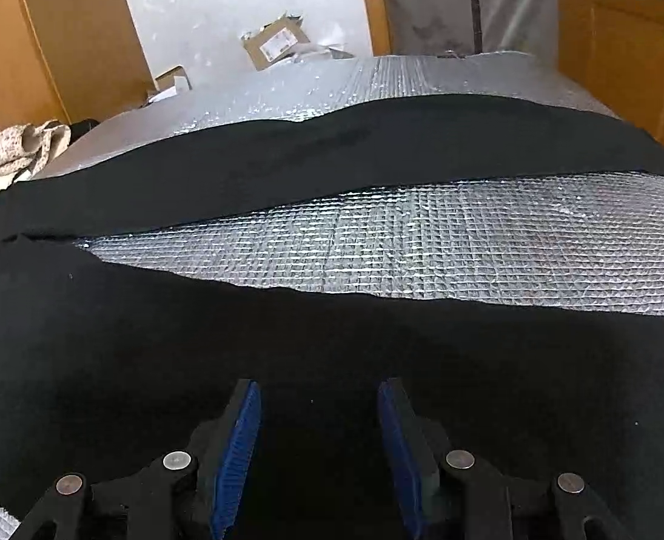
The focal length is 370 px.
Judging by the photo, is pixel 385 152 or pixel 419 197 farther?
pixel 385 152

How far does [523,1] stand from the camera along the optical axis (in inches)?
45.46

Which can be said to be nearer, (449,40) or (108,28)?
(108,28)

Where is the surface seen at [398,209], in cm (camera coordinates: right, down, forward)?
(4.0, -3.6, 22.0)

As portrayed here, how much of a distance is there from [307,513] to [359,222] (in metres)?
0.16

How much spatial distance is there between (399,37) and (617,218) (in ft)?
5.10

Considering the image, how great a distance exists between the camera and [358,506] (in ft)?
0.33

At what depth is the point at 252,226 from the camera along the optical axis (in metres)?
0.23

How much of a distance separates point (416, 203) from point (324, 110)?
20.6 cm

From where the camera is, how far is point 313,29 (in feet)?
3.96

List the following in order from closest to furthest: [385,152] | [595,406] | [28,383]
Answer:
[595,406] → [28,383] → [385,152]

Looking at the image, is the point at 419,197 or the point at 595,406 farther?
the point at 419,197

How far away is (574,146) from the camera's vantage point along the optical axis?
9.51 inches

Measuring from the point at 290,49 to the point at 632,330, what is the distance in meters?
1.31

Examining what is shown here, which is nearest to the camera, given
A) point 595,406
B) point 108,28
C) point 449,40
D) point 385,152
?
point 595,406

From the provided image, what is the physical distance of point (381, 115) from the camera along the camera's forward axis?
296 millimetres

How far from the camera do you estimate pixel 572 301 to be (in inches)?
5.86

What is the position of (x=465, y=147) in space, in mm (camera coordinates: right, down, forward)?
(98, -91, 253)

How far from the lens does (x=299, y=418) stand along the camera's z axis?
0.12 metres

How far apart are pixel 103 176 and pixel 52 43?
105.2cm

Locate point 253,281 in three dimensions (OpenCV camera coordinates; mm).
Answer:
(-41, 6, 194)

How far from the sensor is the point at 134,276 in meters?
0.19

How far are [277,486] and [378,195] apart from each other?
0.591ft
